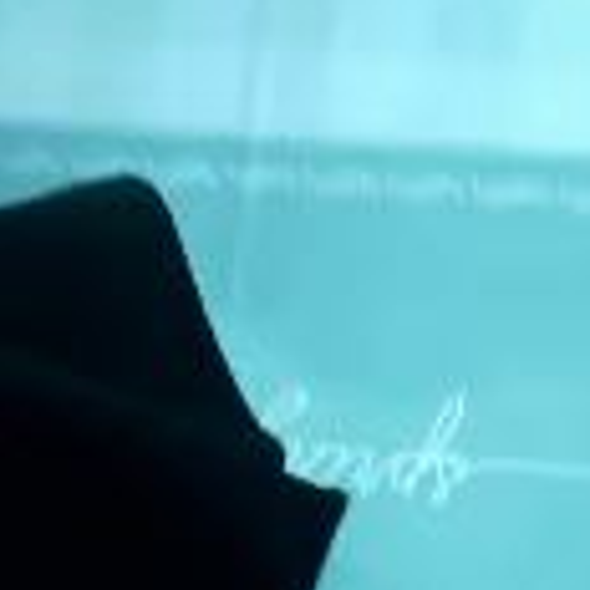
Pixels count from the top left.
The distance between the lens and the surface at column 43, row 144 is 53.5 cm.
The distance between the camera and the surface at column 251, row 373 comes out to 50.4 cm.
The camera depth at the surface at column 399, row 231 is 51.1 cm.
Seen from the camera, the surface at column 373, row 384 lies at a depth of 49.7 cm.
Measured from the camera, the surface at column 368, row 241 is 51.1 cm away.
The distance from the camera to the surface at column 404, row 368 is 49.6 cm.
The depth of the surface at column 200, row 211 is 52.3 cm.
